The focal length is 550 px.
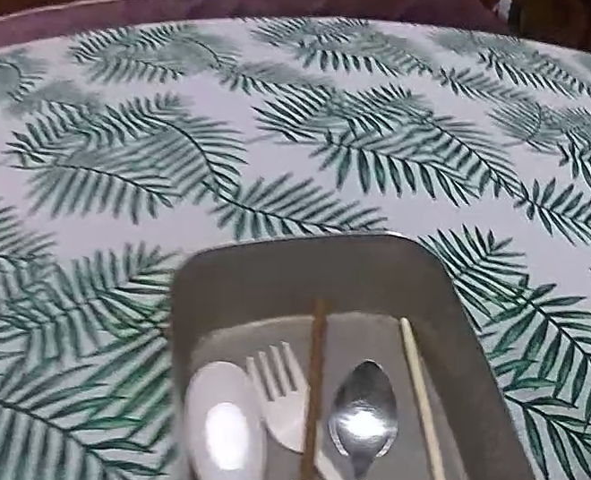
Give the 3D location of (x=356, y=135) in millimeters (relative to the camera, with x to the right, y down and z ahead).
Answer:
(47, -84, 433)

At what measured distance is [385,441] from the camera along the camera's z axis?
0.22 meters

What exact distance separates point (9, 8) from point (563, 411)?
4.577 feet

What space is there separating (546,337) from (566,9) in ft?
2.78

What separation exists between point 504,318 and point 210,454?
0.18 m

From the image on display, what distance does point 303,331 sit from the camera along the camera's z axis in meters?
0.27

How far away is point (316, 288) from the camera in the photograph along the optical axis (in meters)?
0.27

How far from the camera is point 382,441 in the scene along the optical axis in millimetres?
223

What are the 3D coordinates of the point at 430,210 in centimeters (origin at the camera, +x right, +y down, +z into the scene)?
(8.9, -2.1, 36.2)

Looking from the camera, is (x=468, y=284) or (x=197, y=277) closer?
(x=197, y=277)

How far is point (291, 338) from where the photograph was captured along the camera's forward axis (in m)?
0.27

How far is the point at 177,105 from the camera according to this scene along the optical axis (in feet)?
1.53

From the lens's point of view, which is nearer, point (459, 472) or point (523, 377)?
point (459, 472)

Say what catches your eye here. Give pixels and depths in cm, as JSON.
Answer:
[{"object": "pale chopstick", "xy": [432, 445], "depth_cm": 23.0}, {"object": "grey metal tray", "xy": [476, 364], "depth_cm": 21.4}, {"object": "steel spoon", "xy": [364, 414], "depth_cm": 22.5}, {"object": "brown chopstick", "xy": [312, 400], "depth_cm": 23.7}, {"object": "white spoon", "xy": [226, 436], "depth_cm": 21.5}]

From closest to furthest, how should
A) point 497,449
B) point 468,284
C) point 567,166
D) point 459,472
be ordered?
point 497,449 < point 459,472 < point 468,284 < point 567,166

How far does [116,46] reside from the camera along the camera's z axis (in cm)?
58.6

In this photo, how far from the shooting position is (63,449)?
225 millimetres

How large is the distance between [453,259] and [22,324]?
0.837ft
